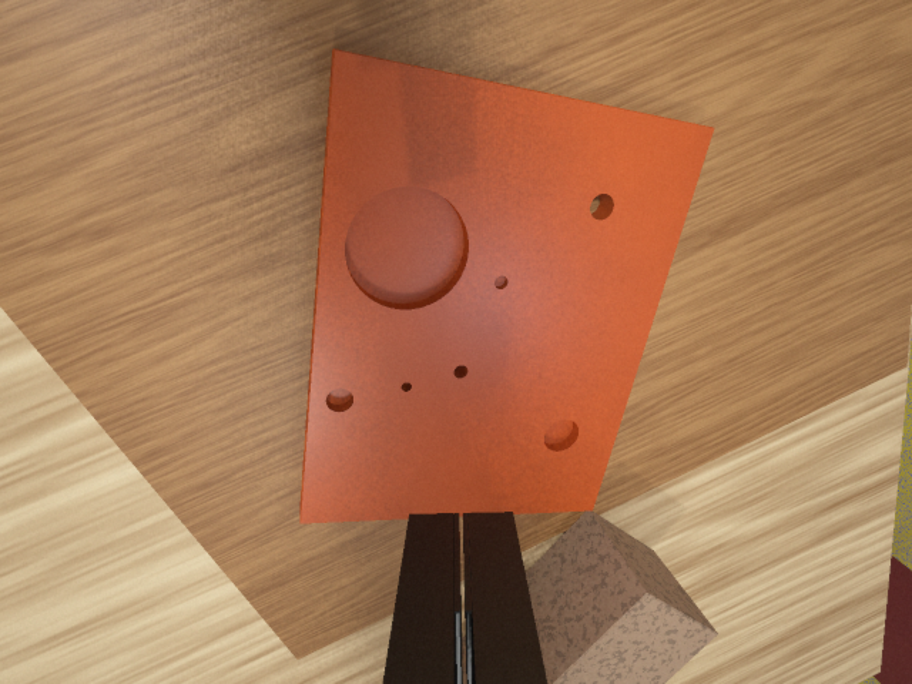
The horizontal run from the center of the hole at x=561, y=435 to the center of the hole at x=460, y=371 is 6.9 cm.
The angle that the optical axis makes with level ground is 62°.
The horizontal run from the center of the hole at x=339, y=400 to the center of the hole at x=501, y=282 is 8.8 cm.
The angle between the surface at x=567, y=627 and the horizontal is 90°.
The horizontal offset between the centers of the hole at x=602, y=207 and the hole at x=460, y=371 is 9.5 cm.
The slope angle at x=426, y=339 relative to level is 0°.
